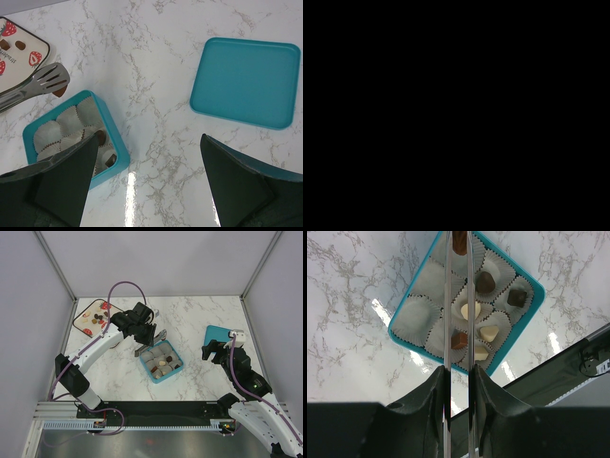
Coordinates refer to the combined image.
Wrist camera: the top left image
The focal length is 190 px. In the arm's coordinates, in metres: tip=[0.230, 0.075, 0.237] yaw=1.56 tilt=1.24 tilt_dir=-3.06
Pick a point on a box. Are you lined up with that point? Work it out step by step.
Box: pixel (121, 151)
Spot straight below the gripper: (179, 165)
Error right in the image ≈ -0.104 m
Error up in the image ≈ 0.025 m
Image right, in the arm's axes = (cos(yaw), sin(yaw)) = (cos(1.56), sin(1.56)) = (0.011, 1.000)
Image up, in the arm's axes = (-sin(yaw), cos(yaw)) = (-1.000, 0.011)
Move = error right · image right + error up · image up = -0.104 · (0.011, 1.000) + 0.025 · (-1.000, 0.011) = (-0.026, -0.104) m
Target = tip + move = (0.230, 0.075) + (-0.026, -0.104) = (0.204, -0.029) m
Distance to move = √((-0.026)² + (-0.104)²) = 0.107 m
Lined up (within 0.02 m)? 0.107 ≥ 0.02, so no
